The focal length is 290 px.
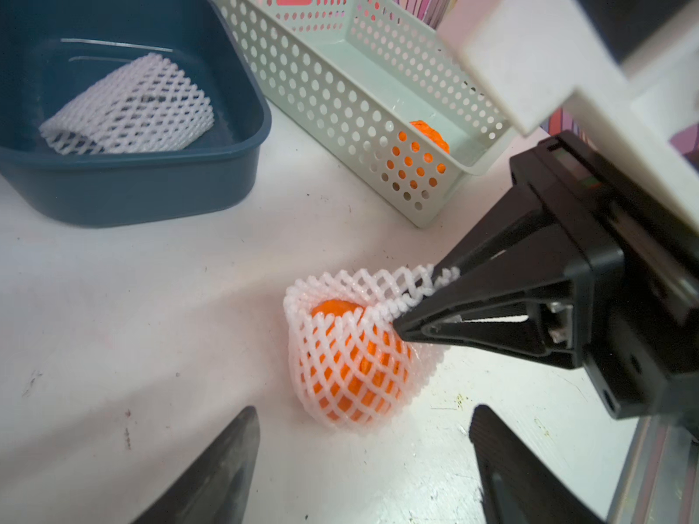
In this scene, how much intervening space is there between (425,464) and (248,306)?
0.15m

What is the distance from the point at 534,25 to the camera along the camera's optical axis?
0.176 feet

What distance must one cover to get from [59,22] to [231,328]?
1.021ft

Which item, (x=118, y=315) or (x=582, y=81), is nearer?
(x=582, y=81)

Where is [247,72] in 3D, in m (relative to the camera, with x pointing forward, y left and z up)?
(0.238, 0.081, 0.143)

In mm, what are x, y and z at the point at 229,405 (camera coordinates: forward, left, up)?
(173, 68, -77)

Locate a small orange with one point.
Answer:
(356, 363)

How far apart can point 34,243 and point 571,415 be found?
400 mm

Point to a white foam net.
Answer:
(338, 409)

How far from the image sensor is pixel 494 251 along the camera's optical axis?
12.5cm

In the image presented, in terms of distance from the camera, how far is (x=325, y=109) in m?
0.29

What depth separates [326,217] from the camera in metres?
0.27

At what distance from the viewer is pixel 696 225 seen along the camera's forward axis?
0.239 feet

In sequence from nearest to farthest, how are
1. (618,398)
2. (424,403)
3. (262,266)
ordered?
(618,398) < (424,403) < (262,266)

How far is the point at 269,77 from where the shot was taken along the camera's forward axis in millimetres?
319

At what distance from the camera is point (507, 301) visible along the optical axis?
10.5 centimetres

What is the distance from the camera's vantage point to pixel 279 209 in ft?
0.85

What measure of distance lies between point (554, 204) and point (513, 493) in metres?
0.09

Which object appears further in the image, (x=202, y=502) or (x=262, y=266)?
(x=262, y=266)
